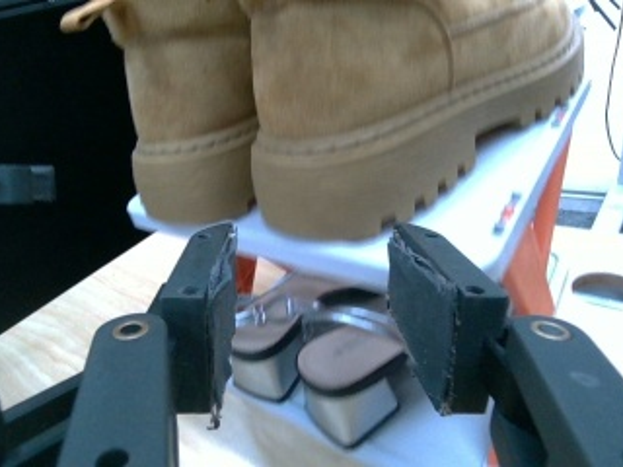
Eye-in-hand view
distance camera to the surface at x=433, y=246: 90 mm.
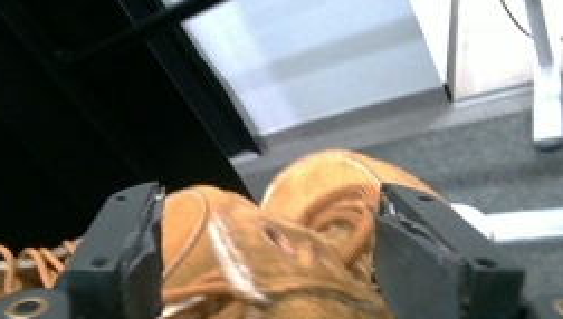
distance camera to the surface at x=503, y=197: 1296 mm.
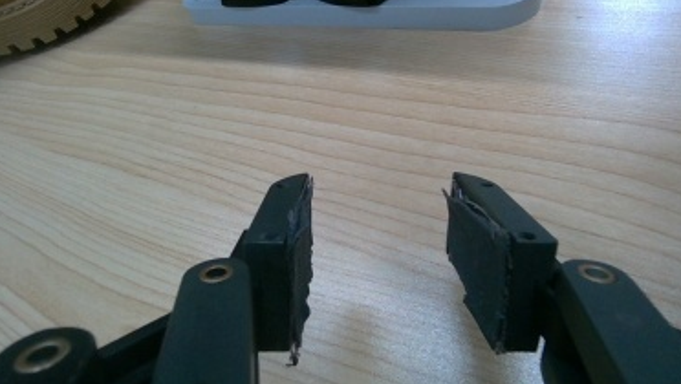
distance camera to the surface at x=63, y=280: 161 mm.
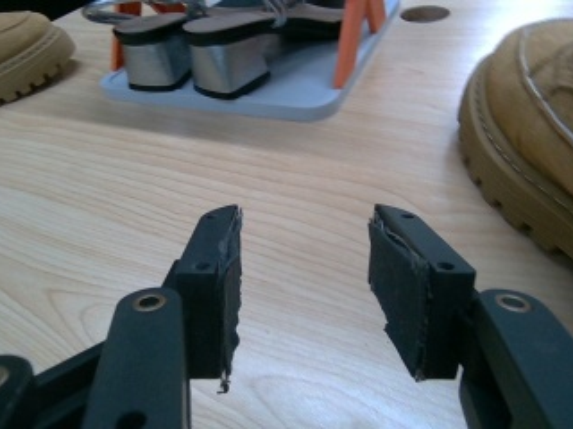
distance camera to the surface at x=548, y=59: 179 mm.
